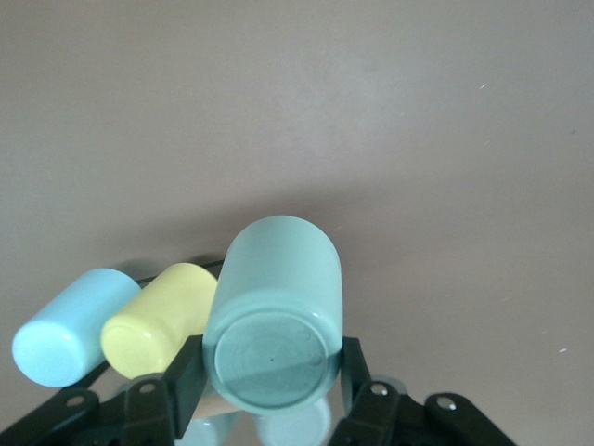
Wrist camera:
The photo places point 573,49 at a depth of 36.2 cm.
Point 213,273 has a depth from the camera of 41.1 cm.
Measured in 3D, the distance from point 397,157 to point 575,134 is 19.0 cm.
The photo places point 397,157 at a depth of 38.5 cm.
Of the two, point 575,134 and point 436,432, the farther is point 575,134.
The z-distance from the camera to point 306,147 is 38.4 cm.
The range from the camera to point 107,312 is 27.6 cm.
